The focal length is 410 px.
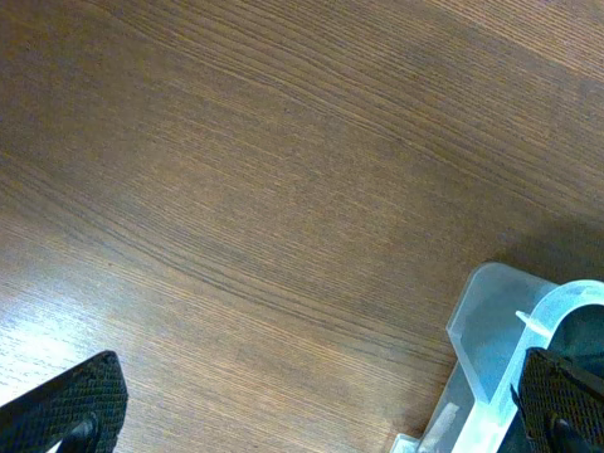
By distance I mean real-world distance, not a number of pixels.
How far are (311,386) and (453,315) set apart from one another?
0.136 metres

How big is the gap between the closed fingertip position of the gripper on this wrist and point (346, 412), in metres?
0.290

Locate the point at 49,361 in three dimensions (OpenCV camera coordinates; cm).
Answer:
(-21.8, 11.7, 36.4)

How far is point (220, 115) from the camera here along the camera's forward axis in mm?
323

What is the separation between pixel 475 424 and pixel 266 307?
0.185 metres

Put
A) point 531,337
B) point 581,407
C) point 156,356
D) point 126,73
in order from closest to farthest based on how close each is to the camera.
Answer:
point 581,407
point 531,337
point 126,73
point 156,356

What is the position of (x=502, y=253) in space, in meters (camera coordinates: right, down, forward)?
(0.164, 0.022, 0.324)

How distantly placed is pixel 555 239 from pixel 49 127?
16.37 inches

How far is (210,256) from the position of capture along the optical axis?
340 millimetres

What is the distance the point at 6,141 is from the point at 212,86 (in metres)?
0.171

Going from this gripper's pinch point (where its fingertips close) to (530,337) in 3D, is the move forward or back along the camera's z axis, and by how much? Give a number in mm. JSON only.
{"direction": "forward", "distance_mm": 103}

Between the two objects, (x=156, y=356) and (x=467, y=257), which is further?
(x=156, y=356)

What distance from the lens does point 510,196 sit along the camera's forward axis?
1.041 ft

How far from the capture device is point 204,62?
31.8 centimetres

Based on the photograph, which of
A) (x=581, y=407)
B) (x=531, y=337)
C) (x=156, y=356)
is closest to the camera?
(x=581, y=407)

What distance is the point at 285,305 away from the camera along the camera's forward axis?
0.342 meters

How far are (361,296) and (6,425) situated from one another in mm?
290

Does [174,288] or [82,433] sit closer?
[82,433]

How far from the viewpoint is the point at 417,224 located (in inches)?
12.82

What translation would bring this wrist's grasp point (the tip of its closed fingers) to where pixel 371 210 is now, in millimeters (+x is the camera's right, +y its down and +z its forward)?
(52, -47, 231)

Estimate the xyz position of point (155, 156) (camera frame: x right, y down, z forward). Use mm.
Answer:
(-116, -55, 331)

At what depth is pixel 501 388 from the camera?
0.201 m

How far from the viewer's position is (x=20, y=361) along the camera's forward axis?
365mm

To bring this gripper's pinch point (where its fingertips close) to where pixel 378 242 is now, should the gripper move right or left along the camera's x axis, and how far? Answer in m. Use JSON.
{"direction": "right", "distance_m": 0.057}

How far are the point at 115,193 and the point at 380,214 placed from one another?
214 mm

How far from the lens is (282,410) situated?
14.05 inches

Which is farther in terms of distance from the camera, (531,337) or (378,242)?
(378,242)
